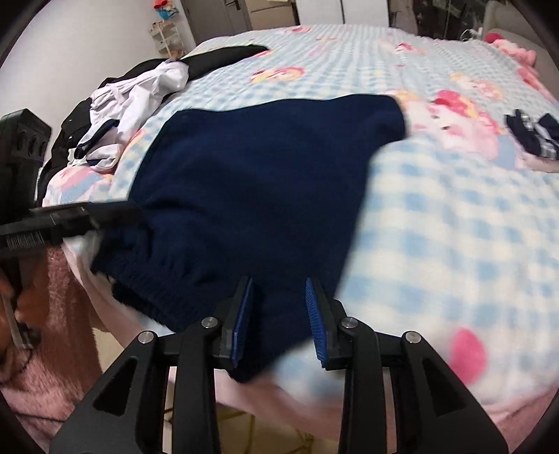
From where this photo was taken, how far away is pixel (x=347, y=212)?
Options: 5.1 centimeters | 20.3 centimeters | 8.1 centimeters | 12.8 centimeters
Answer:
12.8 centimeters
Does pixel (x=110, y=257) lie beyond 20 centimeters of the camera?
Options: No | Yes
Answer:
No
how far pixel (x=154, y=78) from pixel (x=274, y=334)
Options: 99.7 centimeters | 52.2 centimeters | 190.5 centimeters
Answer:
52.2 centimeters
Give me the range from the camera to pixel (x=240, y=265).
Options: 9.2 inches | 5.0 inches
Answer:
5.0 inches
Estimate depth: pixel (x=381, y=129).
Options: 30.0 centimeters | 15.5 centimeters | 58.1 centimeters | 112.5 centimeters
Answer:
15.5 centimeters
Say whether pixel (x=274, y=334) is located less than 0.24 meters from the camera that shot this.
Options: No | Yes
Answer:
Yes
